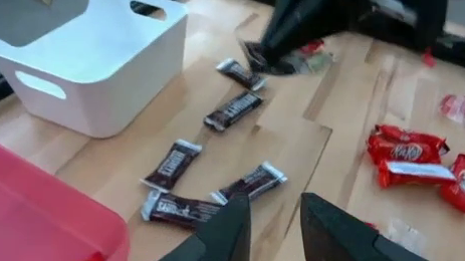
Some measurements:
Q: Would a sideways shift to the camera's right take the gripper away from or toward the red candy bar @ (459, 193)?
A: toward
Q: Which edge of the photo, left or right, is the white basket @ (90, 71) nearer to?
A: left
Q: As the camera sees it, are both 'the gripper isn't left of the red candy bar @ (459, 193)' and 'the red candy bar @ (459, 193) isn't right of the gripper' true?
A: no
